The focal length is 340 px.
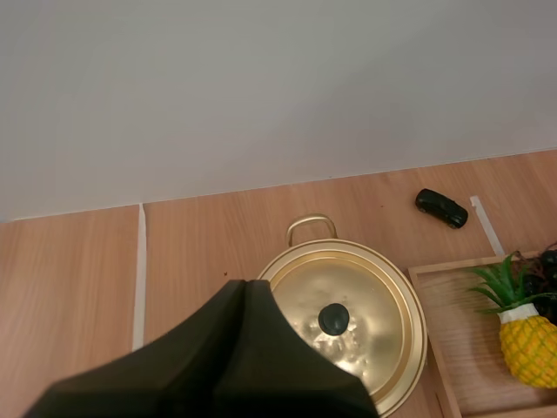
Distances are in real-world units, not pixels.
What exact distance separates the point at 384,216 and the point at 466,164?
155mm

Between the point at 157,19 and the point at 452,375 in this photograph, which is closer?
the point at 157,19

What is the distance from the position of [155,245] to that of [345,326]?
0.880 ft

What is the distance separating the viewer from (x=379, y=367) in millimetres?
302

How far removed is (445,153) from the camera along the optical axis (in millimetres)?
468

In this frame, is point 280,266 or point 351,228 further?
point 351,228

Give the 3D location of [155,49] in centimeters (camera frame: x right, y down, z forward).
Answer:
(-10.3, -12.6, 26.7)

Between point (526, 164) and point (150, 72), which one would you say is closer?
point (150, 72)

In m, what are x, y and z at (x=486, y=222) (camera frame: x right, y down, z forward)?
(0.267, 0.019, 0.444)

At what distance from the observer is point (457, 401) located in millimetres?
342

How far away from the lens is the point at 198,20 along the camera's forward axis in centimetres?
25.1

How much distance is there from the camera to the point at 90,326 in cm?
39.5

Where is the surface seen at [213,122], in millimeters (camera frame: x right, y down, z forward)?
(-74, -89, 352)

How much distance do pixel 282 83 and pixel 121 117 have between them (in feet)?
0.522

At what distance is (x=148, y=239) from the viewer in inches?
17.55

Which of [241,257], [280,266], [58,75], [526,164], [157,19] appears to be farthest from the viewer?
[526,164]

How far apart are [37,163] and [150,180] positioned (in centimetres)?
11.9

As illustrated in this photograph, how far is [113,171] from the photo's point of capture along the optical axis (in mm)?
403

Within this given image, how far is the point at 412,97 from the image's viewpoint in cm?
36.2

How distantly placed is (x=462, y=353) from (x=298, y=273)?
0.660 ft

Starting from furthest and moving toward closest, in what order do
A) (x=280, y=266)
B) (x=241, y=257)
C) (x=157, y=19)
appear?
(x=241, y=257), (x=280, y=266), (x=157, y=19)

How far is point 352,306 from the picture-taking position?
0.326m

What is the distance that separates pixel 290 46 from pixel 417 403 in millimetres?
372
